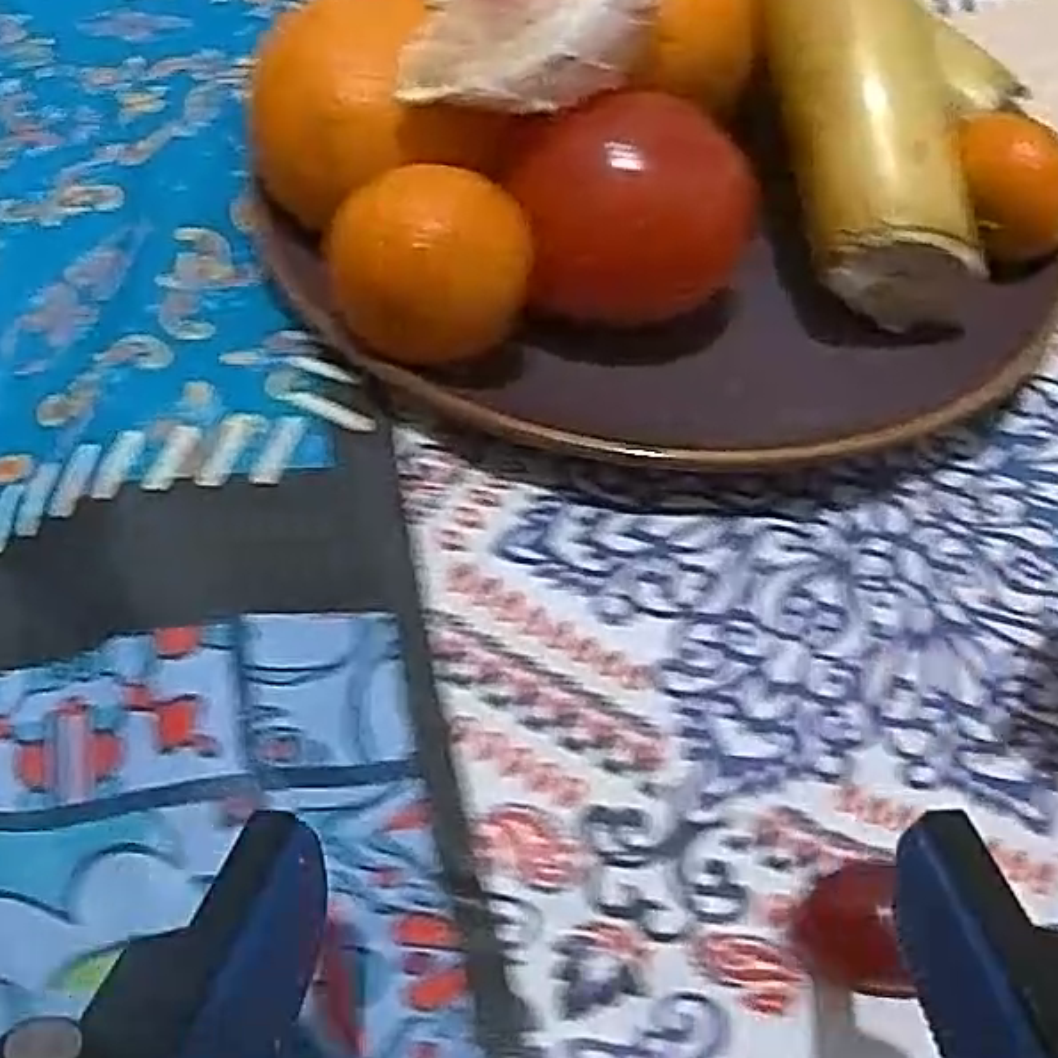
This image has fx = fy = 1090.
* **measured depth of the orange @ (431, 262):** 18.0 centimetres
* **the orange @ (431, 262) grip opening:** 3.7 centimetres
